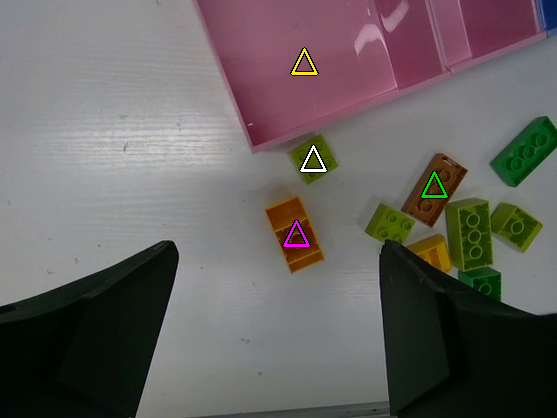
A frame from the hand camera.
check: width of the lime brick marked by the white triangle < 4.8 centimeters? yes
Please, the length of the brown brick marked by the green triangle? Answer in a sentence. I'd put the brown brick marked by the green triangle at 6.4 centimeters.
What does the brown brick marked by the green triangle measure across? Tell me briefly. roughly 3.5 centimeters
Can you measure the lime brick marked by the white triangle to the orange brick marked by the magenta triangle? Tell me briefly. Somewhere around 6.6 centimeters.
